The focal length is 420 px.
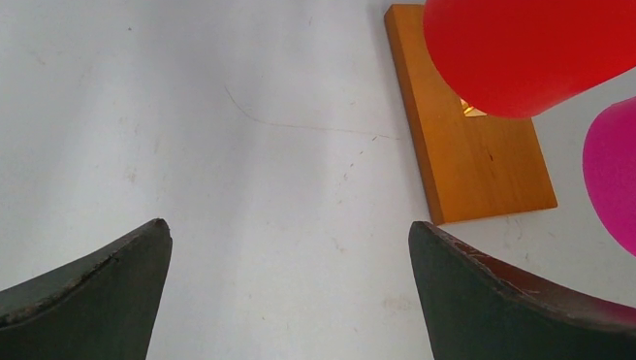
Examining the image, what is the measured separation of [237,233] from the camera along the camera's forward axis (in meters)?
0.32

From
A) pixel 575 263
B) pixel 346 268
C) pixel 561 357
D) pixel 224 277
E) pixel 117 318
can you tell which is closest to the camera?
pixel 561 357

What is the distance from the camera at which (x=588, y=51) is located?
0.15m

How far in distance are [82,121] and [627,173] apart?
0.34 meters

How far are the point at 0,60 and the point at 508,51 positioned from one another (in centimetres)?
35.0

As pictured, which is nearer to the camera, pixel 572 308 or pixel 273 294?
pixel 572 308

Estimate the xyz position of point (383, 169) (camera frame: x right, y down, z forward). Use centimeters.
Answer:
(5.7, -0.9, 37.1)

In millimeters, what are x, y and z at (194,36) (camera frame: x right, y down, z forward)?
(-108, -124, 354)

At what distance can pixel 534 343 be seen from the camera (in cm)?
7.5

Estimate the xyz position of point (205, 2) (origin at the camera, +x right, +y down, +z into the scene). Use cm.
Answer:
(-10.2, -15.9, 36.6)

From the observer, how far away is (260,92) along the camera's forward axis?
1.173 feet

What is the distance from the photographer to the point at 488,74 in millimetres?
178

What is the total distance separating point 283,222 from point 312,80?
13.3 centimetres

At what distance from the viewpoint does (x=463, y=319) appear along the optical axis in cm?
10.5

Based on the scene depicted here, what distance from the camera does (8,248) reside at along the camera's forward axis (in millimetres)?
274

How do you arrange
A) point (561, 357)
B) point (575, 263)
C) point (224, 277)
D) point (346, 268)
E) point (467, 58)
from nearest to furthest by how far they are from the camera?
point (561, 357) < point (467, 58) < point (224, 277) < point (346, 268) < point (575, 263)

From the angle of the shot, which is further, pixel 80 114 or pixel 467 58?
pixel 80 114

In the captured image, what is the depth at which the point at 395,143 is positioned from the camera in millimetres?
381

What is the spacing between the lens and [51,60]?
31.5 cm

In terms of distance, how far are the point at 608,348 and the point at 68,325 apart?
0.301 ft

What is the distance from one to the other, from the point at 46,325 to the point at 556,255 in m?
0.42

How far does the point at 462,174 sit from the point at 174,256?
249 mm

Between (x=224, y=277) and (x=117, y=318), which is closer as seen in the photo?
(x=117, y=318)
